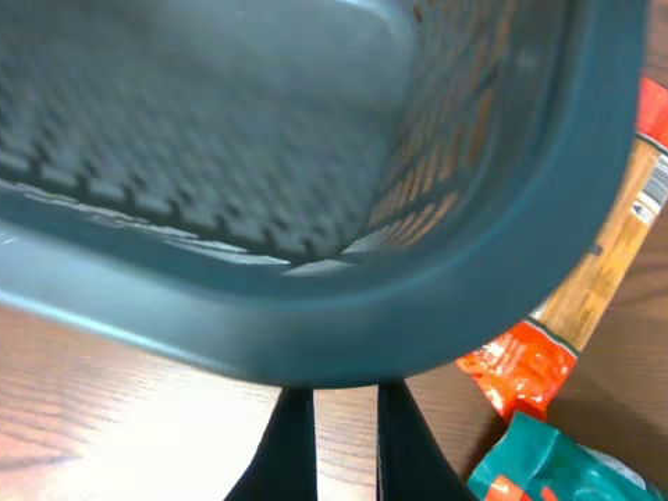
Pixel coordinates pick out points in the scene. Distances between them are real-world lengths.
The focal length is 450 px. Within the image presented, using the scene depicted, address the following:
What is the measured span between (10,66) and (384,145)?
294 mm

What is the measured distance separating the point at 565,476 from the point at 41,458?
15.07 inches

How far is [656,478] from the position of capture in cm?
34.7

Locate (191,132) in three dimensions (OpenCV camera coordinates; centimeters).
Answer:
(-10.8, -9.0, 34.9)

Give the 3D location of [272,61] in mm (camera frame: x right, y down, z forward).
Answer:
(-48, -148, 355)

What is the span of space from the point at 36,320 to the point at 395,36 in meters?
0.359

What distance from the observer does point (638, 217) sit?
344mm

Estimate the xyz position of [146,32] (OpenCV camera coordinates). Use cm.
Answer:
(-14.7, -17.1, 35.8)

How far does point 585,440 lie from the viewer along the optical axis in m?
0.351

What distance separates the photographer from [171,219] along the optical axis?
34.0 cm

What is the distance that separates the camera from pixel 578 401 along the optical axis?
1.163ft

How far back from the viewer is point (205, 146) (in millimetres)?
347

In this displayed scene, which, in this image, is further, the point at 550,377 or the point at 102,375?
the point at 102,375

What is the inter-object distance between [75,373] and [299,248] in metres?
0.200

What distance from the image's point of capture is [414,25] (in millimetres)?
345

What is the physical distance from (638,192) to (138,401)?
0.424 m

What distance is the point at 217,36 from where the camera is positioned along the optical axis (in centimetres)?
35.8

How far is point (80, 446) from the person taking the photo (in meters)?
0.350

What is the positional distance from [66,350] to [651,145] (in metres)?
0.492

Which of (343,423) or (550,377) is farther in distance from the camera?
(343,423)
